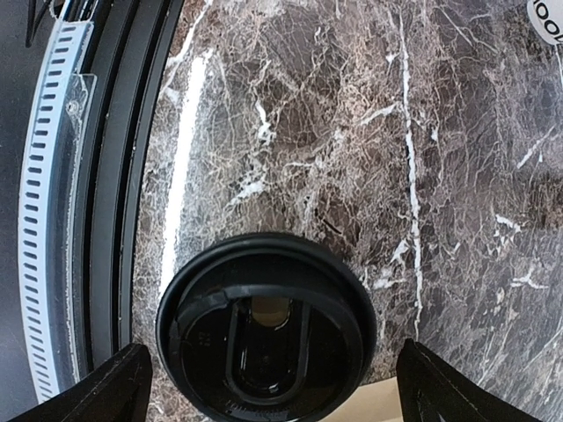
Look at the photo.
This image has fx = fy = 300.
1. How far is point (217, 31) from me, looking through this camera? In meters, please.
around 0.203 m
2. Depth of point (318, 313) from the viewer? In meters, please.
around 0.095 m
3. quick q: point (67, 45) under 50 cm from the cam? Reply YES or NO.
YES
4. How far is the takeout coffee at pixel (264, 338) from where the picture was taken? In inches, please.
around 3.9 in
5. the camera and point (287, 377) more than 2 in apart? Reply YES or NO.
YES
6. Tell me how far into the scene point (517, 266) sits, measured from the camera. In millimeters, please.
around 225 mm
